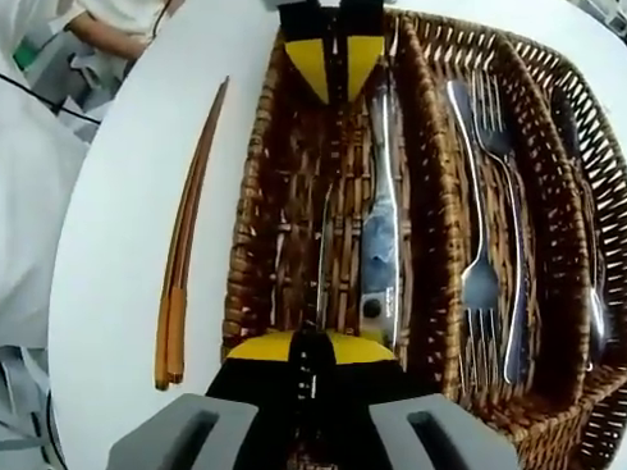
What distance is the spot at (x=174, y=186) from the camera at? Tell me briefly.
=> From where the picture was taken, the spot at (x=174, y=186) is about 6.5 in away.
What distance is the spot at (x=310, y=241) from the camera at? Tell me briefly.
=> From where the picture was taken, the spot at (x=310, y=241) is about 5.5 in away.
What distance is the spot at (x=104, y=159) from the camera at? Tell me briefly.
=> From where the picture was taken, the spot at (x=104, y=159) is about 7.3 in away.
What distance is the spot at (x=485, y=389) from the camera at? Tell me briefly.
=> From where the picture was taken, the spot at (x=485, y=389) is about 4.2 in away.
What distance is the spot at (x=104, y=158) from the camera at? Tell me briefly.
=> From where the picture was taken, the spot at (x=104, y=158) is about 7.3 in away.
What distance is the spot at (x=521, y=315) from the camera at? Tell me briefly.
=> From where the picture was taken, the spot at (x=521, y=315) is about 4.5 in away.
